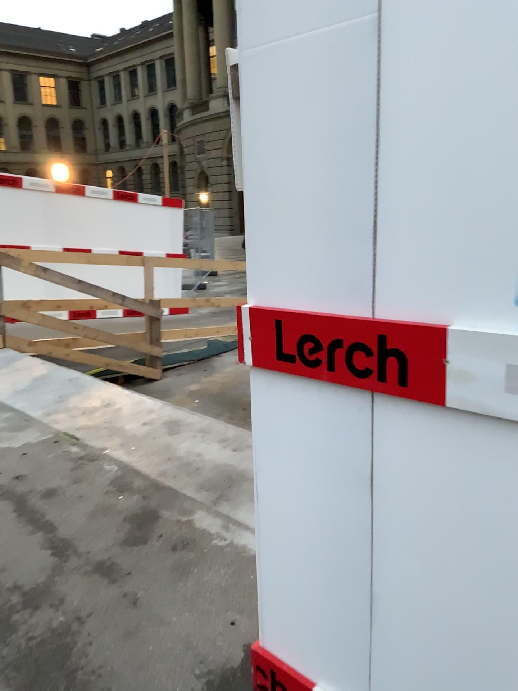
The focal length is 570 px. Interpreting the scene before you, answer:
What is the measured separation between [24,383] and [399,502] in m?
3.90

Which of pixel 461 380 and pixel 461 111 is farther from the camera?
pixel 461 380

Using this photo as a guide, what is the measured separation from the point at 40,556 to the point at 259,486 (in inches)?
51.1

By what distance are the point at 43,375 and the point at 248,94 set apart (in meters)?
3.92

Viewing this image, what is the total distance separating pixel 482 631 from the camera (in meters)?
1.09

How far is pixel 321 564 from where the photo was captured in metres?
1.36

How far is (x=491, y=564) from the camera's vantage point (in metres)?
1.04

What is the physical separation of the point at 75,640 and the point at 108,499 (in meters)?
0.89

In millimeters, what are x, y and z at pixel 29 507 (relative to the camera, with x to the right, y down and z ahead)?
(-1071, 795, 2686)

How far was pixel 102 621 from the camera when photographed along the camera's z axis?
6.28 ft

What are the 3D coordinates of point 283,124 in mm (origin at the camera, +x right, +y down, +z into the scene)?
(53, -444, 1189)

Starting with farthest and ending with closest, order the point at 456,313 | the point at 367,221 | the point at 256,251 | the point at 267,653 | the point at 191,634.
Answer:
the point at 191,634 → the point at 267,653 → the point at 256,251 → the point at 367,221 → the point at 456,313

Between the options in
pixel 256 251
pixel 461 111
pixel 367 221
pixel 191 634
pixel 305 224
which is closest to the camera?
pixel 461 111

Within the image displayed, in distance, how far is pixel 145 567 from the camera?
218 cm

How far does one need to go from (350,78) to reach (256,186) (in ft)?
1.08

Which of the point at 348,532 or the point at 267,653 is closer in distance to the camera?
the point at 348,532

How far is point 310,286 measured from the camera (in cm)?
123

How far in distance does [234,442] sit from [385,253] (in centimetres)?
236

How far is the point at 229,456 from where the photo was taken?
10.2 feet

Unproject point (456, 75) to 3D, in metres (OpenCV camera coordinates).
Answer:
(0.32, -0.42, 0.92)

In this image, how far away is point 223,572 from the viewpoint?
2131 mm

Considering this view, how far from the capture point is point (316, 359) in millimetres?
1231
